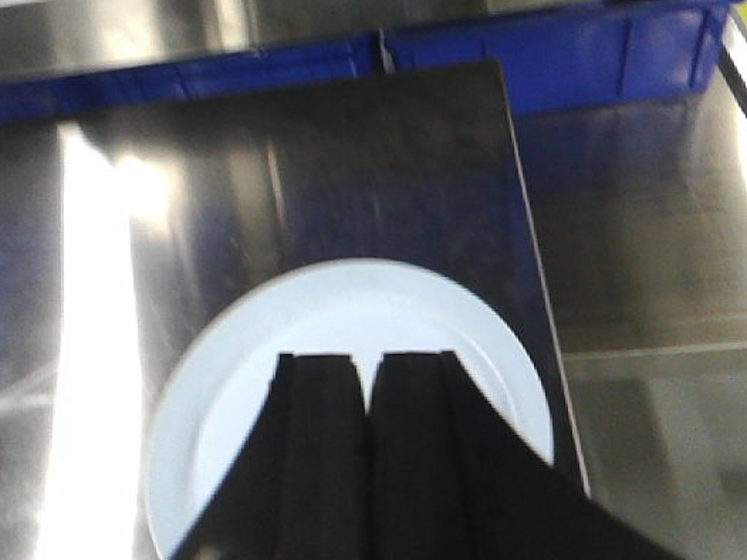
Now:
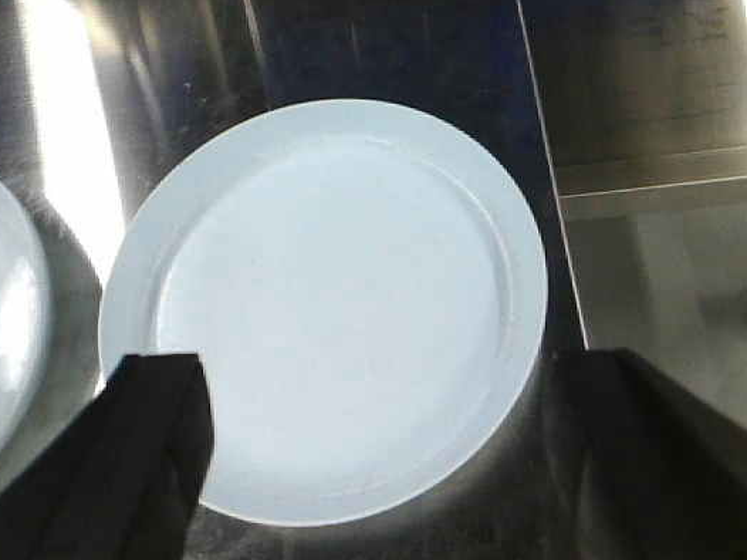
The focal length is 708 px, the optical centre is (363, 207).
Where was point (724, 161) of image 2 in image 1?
[729, 328]
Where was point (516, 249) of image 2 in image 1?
[524, 403]
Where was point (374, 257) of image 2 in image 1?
hidden
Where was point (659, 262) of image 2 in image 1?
[675, 428]
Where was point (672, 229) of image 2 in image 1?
[686, 395]
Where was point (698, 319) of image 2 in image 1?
[718, 491]
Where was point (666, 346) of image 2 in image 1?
[687, 519]
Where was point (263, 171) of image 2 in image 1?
[295, 322]
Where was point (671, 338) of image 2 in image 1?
[691, 511]
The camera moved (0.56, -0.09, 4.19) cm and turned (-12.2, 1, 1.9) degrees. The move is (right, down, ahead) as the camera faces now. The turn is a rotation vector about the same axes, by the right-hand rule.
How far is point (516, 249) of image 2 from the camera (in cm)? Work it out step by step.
Match in image 1: (524, 403)
Lens distortion: small
Without the rotation = (524, 403) rotated by (12.2, -1, -1.9) degrees = (510, 242)
Shift in y = 242 - 249 = -7 px, too small to triangulate
Depth by eye ~ 28.6 cm
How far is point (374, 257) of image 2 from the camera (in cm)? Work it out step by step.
Match in image 1: hidden, so can't triangulate
Depth by eye ~ 30.2 cm
